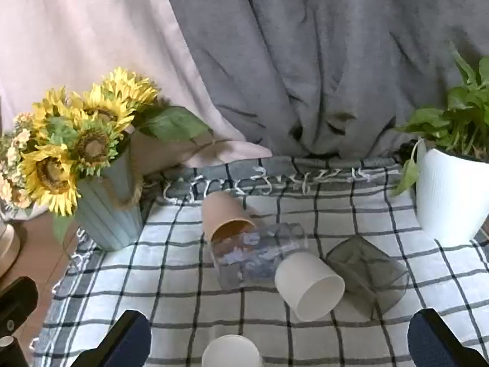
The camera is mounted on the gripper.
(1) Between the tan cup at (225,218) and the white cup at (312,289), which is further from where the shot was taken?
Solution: tan cup
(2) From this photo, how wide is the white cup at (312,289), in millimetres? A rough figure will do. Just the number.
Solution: 86
